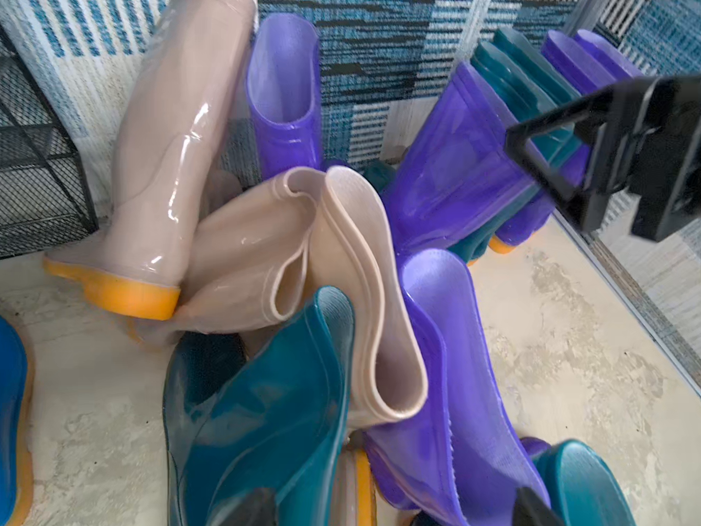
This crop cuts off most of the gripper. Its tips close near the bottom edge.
I need the approach-axis distance from the fingertips to the leaning teal boot near (258,437). Roughly is fine. Around 124 millimetres to go.
I need the approach-axis distance from the fingertips to the folded beige boot near (346,282). Roughly is fine. Around 164 millimetres to go.
I need the approach-axis distance from the fingertips to the purple boot near (453,393). Roughly is fine. Around 96 millimetres to go.
Camera view: the folded beige boot near (346,282) left or right of the gripper? That's left.
